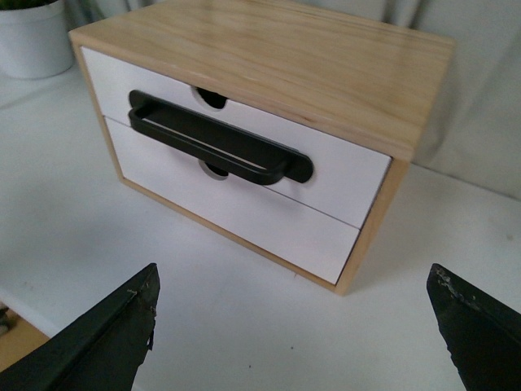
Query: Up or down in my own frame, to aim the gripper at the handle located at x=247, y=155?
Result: down
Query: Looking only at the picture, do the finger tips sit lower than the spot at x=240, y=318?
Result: no
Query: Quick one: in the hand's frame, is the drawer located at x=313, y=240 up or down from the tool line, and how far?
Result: down by 129 mm
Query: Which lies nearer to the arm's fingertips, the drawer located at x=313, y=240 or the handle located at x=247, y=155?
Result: the handle
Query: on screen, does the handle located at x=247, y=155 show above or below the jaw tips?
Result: above
